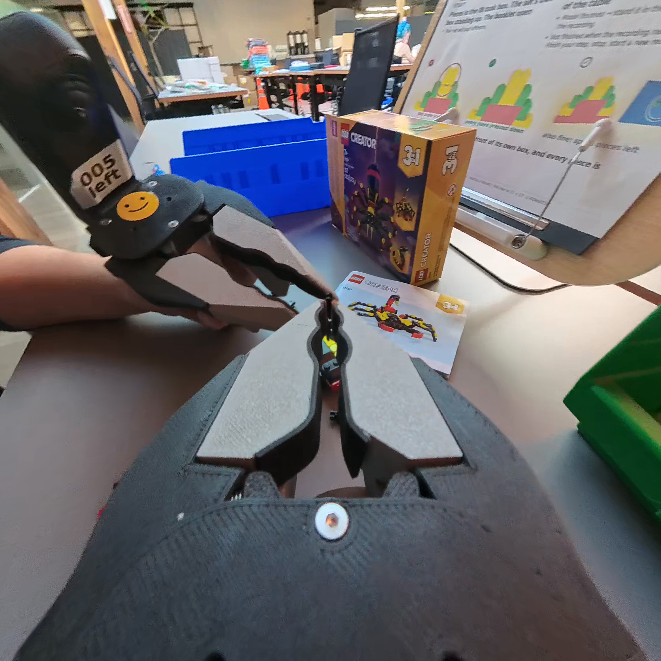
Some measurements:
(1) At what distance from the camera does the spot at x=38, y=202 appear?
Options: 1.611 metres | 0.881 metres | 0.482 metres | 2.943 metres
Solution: 2.943 metres
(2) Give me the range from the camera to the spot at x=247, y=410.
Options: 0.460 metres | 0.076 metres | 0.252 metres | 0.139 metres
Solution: 0.076 metres
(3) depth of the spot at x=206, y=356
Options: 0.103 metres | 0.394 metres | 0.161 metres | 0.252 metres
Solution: 0.252 metres
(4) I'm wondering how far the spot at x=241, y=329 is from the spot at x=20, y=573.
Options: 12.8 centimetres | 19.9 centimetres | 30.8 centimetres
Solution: 19.9 centimetres
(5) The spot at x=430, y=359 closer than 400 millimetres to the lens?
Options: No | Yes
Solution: Yes
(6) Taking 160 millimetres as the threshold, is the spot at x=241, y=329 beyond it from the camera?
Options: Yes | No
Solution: Yes
